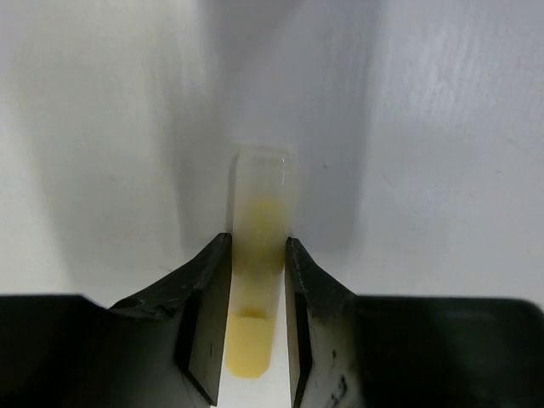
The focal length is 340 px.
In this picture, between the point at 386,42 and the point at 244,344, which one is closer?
the point at 386,42

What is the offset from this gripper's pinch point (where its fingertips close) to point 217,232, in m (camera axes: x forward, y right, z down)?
(0.002, -0.019, -0.005)

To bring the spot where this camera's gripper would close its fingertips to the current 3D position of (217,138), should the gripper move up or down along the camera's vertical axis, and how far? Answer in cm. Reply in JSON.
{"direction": "up", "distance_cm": 4.4}

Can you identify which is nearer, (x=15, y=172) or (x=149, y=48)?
(x=149, y=48)

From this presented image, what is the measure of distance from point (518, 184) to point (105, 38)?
6.81 inches

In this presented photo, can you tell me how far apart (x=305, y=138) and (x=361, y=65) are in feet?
0.108

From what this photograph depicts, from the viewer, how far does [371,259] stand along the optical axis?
0.157 meters

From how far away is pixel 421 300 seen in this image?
34mm

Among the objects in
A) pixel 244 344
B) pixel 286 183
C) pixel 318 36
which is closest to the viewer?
pixel 318 36

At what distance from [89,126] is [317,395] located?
126 mm

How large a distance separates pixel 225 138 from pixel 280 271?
65 mm

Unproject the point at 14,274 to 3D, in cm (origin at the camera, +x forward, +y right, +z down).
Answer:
(16.4, -12.8, 3.4)

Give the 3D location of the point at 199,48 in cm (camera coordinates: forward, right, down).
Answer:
(11.9, -2.6, -5.7)

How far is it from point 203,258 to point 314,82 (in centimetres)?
7.6

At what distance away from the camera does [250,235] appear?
0.482ft

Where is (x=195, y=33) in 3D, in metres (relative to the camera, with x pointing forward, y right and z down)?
(0.117, -0.027, -0.061)

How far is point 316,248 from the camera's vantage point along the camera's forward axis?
0.507 feet

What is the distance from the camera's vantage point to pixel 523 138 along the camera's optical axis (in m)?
0.131

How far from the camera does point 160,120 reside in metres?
0.130

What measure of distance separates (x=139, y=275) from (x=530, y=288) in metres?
0.193

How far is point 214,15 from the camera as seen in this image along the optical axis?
11.5 centimetres

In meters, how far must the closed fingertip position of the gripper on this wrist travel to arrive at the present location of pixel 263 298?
0.029

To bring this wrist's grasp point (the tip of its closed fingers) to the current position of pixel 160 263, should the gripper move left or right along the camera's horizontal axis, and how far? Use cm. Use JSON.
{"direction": "left", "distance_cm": 4.7}

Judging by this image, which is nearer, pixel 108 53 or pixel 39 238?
pixel 108 53

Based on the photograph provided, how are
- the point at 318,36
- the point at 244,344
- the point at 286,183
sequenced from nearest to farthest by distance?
the point at 318,36 < the point at 286,183 < the point at 244,344

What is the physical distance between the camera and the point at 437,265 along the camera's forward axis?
0.158 meters

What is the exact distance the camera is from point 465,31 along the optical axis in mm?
115
